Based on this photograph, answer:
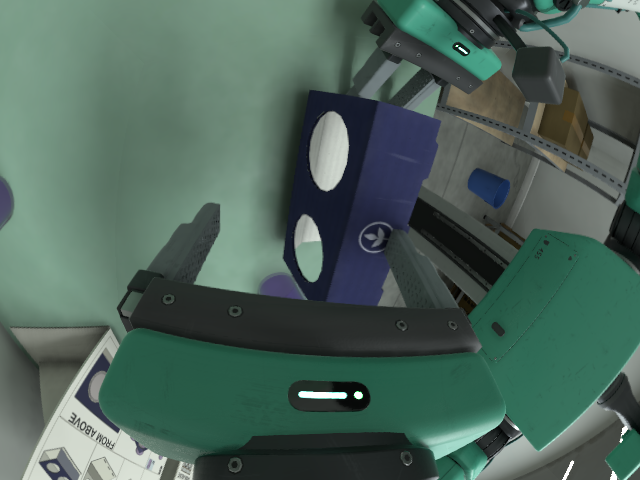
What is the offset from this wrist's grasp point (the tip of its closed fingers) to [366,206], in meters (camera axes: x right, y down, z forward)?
(0.037, -0.014, -0.007)

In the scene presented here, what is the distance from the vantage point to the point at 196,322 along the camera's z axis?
62mm

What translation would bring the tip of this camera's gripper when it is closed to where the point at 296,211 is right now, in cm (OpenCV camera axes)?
(-1.2, -1.8, 6.4)

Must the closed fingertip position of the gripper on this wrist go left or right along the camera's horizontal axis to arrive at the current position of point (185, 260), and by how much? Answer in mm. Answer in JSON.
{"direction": "left", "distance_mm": 50}

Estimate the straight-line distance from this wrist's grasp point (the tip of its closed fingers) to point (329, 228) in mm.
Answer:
23

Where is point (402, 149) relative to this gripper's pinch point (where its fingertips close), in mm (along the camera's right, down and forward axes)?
(56, -46, -25)

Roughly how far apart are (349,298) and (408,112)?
0.455 ft

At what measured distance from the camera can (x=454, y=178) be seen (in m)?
1.631

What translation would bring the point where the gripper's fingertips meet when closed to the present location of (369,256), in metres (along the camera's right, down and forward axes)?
(0.043, 0.018, 0.013)

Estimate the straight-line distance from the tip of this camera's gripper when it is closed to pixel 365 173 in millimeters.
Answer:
51

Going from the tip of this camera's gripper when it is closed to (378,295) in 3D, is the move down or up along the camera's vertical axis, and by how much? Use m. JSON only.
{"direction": "down", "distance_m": 0.051}

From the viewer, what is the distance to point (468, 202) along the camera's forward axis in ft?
6.148

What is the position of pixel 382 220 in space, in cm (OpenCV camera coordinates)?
(4.0, -1.2, 16.3)

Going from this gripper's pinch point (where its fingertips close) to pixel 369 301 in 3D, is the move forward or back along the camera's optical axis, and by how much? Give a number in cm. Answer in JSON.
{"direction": "forward", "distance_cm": 3.8}

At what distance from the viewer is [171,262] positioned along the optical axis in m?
0.096

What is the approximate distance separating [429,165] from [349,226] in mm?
64

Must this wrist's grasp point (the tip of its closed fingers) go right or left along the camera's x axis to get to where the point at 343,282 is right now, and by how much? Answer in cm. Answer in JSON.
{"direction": "right", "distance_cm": 2.6}

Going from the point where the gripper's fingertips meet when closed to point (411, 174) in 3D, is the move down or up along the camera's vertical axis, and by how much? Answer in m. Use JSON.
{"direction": "up", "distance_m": 0.033}

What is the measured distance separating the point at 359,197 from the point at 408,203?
0.033 m

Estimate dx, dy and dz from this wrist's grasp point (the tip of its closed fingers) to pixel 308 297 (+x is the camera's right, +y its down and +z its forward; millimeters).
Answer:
(-2, 57, 60)
